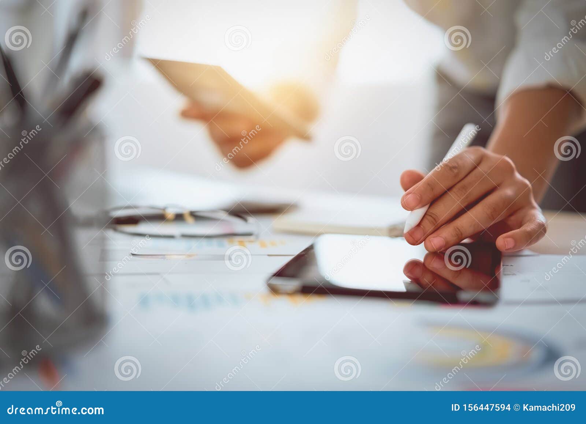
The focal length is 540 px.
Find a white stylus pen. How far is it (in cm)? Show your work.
Pixel: (452, 151)
Opposite edges: (404, 233), (472, 124)
Size in the image = √((472 - 404)² + (233 - 124)²) = 128 px
Physical size ≈ 11.7 cm
Distance from the camera = focal length · physical size / size in the image = 540 · 11.7 / 128 = 49.4 cm
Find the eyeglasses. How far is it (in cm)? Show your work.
Pixel: (180, 222)
Opposite edges: (106, 217), (258, 227)
Size in the image = √((258 - 106)² + (227 - 217)²) = 152 px
Physical size ≈ 14.5 cm
Distance from the camera = focal length · physical size / size in the image = 540 · 14.5 / 152 = 51.5 cm
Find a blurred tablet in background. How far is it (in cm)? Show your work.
Pixel: (227, 95)
Opposite edges: (146, 57), (310, 137)
Size in the image = √((310 - 146)² + (137 - 57)²) = 182 px
Physical size ≈ 18.8 cm
Distance from the camera = focal length · physical size / size in the image = 540 · 18.8 / 182 = 55.8 cm
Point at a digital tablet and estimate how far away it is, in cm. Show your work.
Pixel: (392, 271)
Opposite edges: (271, 276), (499, 274)
Size in the image = √((499 - 271)² + (276 - 274)²) = 228 px
Physical size ≈ 16.7 cm
Distance from the camera = focal length · physical size / size in the image = 540 · 16.7 / 228 = 39.6 cm
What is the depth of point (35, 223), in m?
0.355
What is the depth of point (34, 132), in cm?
35.3
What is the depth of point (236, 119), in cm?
67.3
